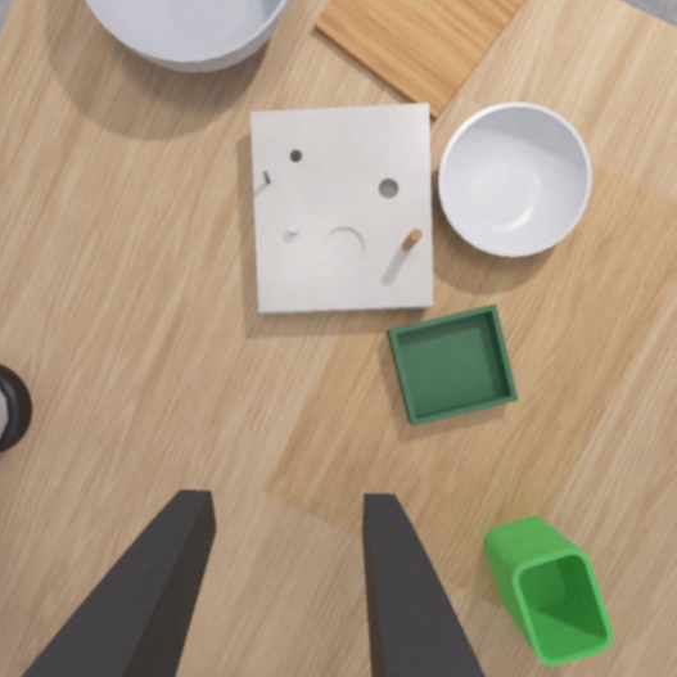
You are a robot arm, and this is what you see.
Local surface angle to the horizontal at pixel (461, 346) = 0°
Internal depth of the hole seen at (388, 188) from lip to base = 0.6 in
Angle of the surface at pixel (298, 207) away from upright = 90°
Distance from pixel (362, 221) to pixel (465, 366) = 6.3 in
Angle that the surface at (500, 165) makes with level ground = 0°
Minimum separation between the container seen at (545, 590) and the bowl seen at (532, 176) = 9.3 in
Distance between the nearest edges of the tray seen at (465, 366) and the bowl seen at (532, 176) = 1.6 in
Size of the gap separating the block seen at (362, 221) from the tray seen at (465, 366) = 0.4 in
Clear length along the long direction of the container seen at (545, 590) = 3.1 in
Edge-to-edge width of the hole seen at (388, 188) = 0.7 in
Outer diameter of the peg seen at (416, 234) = 0.4 in
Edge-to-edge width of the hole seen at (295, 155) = 0.4 in
